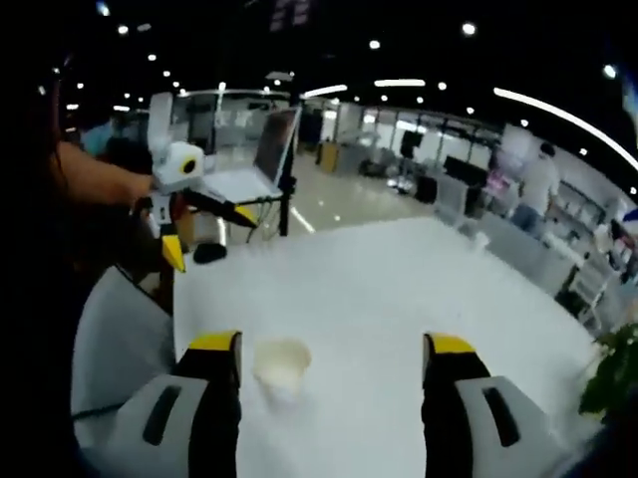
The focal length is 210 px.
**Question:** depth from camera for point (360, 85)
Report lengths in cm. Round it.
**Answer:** 421

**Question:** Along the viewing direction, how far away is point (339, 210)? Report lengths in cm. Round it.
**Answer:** 331

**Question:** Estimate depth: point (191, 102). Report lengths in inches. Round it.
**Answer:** 173

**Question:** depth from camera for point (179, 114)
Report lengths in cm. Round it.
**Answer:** 447

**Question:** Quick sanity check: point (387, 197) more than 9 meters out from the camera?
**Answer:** No.

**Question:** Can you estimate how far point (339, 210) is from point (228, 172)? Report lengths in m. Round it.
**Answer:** 2.65

